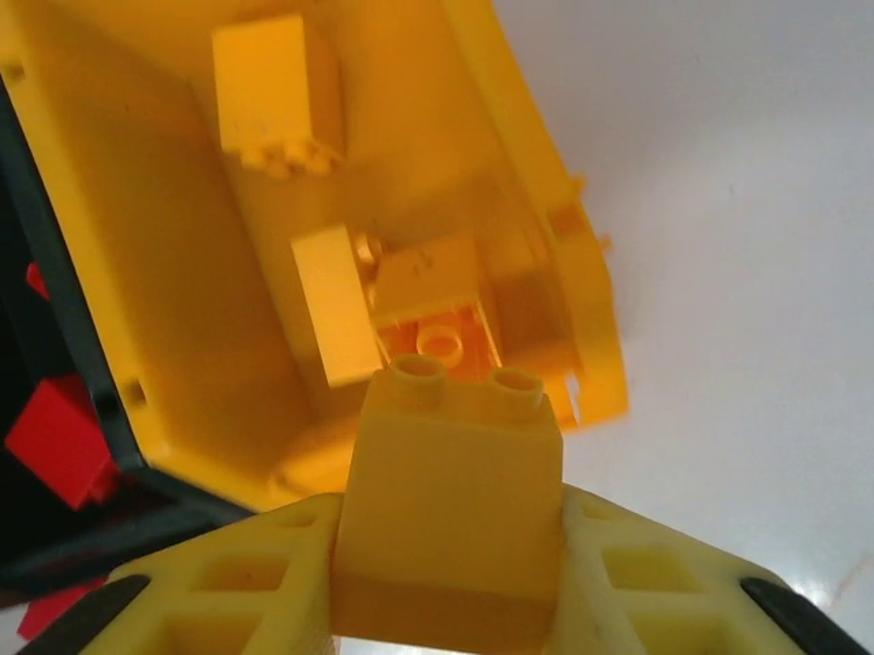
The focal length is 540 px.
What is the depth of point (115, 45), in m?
0.168
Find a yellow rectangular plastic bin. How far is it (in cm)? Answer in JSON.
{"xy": [180, 232], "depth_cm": 16.8}
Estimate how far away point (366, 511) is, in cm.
7.8
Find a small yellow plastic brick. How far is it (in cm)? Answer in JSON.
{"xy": [277, 68], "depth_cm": 16.9}
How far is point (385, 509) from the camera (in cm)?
7.8
